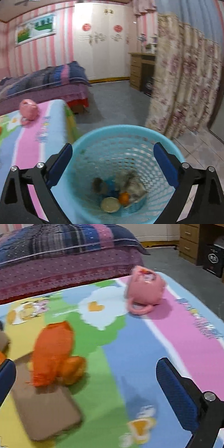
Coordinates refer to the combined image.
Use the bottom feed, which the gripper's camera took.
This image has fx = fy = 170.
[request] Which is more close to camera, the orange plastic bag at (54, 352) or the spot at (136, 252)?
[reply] orange plastic bag at (54, 352)
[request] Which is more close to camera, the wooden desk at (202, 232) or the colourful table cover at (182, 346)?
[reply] colourful table cover
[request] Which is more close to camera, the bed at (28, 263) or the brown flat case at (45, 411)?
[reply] brown flat case
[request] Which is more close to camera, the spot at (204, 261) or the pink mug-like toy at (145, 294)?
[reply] pink mug-like toy at (145, 294)
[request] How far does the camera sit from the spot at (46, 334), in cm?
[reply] 29.1
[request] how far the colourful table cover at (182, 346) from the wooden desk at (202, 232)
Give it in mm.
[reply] 1944
